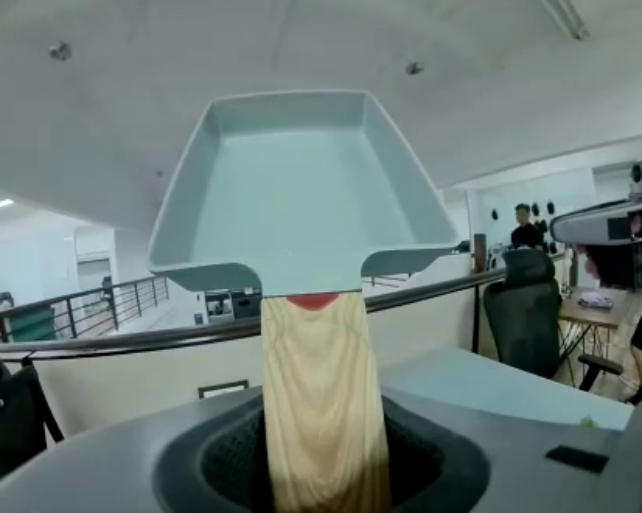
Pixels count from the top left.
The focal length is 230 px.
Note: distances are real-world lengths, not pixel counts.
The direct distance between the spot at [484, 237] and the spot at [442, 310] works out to 3.05 meters.
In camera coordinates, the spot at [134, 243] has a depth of 4.59 meters.
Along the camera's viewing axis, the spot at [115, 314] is 3.50 meters out.
